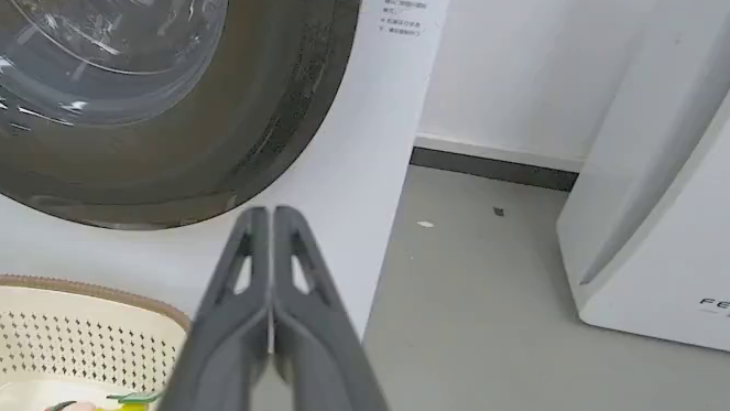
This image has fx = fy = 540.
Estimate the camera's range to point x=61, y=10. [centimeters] 44.9
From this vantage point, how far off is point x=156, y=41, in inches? 17.9
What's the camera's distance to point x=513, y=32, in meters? 0.907
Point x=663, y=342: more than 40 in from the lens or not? no
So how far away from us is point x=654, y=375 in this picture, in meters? 0.778
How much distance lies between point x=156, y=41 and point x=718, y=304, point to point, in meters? 0.734
